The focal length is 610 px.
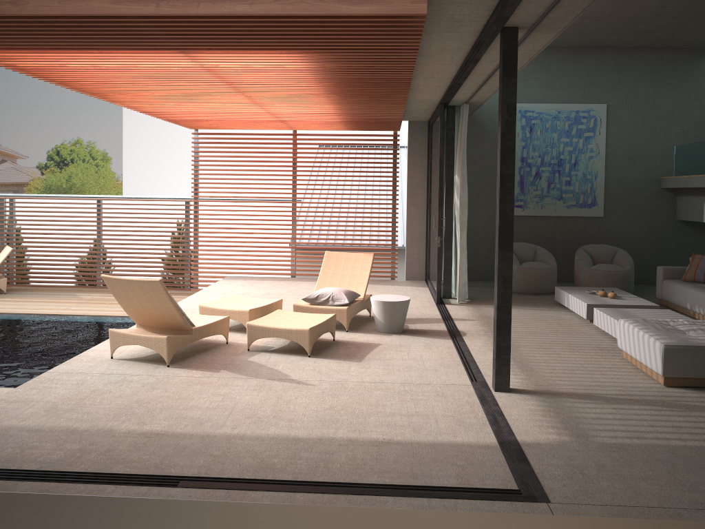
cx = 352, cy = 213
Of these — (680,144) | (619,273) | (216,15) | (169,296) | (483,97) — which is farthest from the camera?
(680,144)

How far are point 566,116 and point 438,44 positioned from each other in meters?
6.45

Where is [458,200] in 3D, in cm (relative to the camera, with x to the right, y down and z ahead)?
(158, -19, 906)

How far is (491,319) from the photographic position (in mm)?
7855

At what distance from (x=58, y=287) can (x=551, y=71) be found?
1019 cm

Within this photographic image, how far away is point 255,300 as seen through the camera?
24.7ft

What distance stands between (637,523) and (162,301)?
4.91 meters

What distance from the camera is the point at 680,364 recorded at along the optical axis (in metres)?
5.09

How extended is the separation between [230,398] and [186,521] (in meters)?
3.61

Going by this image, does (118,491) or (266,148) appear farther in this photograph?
(266,148)

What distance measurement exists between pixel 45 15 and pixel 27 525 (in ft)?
12.0

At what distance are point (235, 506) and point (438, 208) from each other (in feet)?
25.1

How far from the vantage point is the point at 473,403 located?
4745 mm

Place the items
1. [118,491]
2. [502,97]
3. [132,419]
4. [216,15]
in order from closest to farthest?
[118,491]
[216,15]
[132,419]
[502,97]

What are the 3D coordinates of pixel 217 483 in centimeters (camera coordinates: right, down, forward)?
(-74, 148, 334)

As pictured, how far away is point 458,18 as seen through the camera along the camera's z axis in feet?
15.3

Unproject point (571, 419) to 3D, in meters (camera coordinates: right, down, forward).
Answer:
(1.58, 1.48, 4.37)

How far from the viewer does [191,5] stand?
3977 mm

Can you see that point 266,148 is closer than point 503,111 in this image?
No

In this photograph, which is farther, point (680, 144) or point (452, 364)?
point (680, 144)

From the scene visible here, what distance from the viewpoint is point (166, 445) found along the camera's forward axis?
387cm

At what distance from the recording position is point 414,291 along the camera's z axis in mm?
10162

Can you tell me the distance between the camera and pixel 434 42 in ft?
17.7
